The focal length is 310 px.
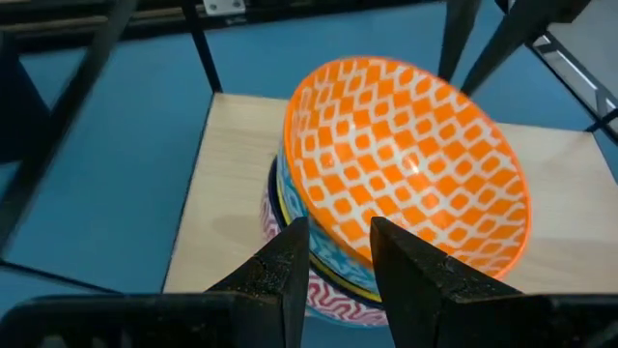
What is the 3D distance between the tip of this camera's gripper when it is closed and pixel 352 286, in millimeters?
32

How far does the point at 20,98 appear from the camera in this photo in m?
0.267

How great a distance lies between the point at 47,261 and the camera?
26.6 cm

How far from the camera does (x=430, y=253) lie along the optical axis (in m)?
0.076

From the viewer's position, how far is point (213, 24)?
41.9 centimetres

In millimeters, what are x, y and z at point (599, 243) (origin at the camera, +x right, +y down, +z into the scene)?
(240, 55, 258)

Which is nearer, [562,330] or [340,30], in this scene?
[562,330]

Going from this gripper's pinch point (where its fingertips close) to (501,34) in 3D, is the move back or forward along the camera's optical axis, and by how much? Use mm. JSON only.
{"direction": "forward", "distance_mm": 53}

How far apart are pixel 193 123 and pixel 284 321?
0.327 meters

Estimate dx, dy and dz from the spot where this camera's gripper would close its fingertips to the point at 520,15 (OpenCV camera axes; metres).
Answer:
(0.096, -0.101, 0.047)

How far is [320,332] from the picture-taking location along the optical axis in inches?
10.11

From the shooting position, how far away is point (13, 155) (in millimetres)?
299

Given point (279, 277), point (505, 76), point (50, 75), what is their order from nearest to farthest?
point (279, 277)
point (50, 75)
point (505, 76)

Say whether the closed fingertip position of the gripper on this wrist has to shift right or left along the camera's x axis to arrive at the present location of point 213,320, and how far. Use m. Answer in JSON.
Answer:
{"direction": "left", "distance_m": 0.021}

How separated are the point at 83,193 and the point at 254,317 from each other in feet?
1.096

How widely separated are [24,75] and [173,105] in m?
0.127

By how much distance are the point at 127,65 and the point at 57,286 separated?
261 mm

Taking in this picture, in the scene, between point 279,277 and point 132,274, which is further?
point 132,274

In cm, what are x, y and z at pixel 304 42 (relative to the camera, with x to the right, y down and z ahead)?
(-1.0, -18.4, 42.5)

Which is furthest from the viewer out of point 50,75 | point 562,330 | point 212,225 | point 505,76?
point 505,76

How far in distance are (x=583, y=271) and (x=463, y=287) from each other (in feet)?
0.887

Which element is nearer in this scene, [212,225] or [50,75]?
[212,225]

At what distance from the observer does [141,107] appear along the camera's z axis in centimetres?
35.3

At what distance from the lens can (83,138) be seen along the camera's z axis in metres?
0.327

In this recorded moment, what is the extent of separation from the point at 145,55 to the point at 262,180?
25.9 cm

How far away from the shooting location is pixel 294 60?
0.406 meters

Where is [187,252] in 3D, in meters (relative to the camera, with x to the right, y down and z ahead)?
(-0.094, 0.057, 0.236)
